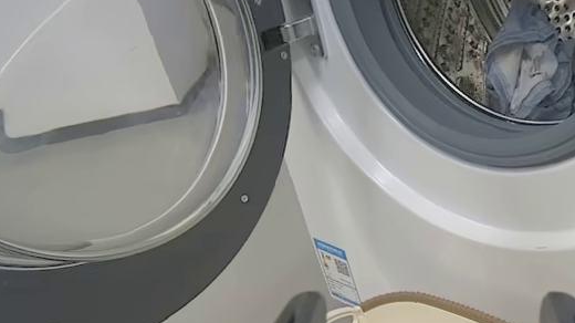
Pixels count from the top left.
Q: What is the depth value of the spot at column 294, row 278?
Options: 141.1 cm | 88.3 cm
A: 88.3 cm
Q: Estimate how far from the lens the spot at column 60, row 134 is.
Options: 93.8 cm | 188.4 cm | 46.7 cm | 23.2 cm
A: 46.7 cm
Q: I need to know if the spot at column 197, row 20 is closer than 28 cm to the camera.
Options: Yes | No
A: No
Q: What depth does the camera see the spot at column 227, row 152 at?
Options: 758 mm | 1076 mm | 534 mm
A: 534 mm
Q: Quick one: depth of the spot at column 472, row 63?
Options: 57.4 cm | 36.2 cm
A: 57.4 cm
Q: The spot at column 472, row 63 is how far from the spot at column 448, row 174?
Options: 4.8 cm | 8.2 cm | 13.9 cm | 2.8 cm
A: 13.9 cm
